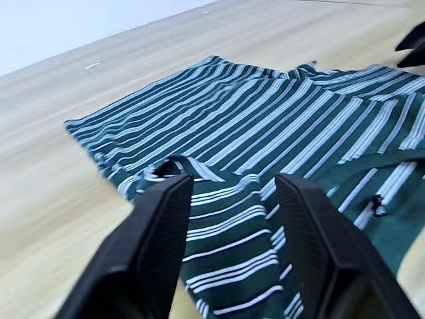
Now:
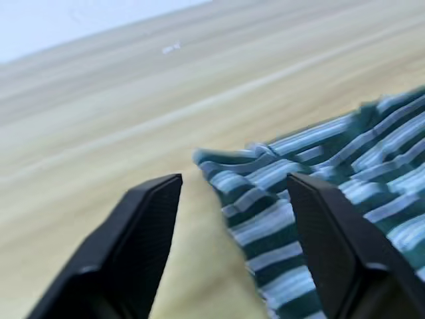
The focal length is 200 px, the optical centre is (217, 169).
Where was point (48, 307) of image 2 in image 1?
on the gripper
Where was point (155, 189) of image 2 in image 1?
on the gripper
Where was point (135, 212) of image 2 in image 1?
on the gripper
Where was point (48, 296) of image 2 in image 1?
on the gripper
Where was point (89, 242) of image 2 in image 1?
on the gripper
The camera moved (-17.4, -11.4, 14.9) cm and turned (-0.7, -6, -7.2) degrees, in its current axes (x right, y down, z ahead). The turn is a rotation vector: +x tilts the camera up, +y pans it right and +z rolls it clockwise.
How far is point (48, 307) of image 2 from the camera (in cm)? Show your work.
Same point in image 1: it moves with the camera, so can't triangulate
Depth ≈ 4.2 cm
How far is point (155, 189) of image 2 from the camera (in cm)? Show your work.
Same point in image 1: it moves with the camera, so can't triangulate
Depth ≈ 7.4 cm
